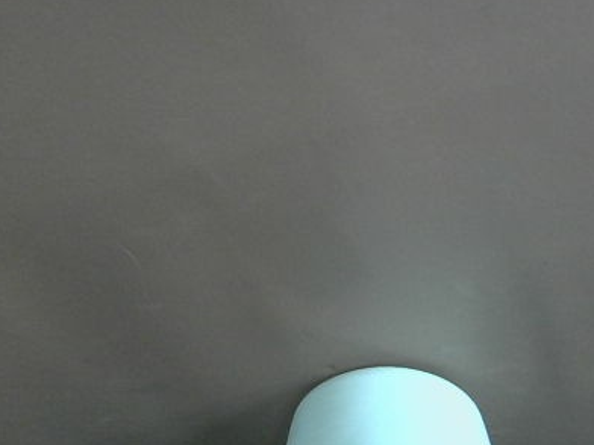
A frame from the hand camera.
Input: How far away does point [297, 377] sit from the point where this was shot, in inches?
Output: Point [297, 377] sits about 8.4 in away.
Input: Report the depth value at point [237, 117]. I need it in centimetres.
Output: I'd say 15.5 cm.
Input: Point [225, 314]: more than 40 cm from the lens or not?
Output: No
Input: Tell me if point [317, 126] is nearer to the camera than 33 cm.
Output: Yes
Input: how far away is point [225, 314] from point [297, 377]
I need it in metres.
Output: Approximately 0.033 m.
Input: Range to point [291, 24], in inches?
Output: The depth is 5.5 in.
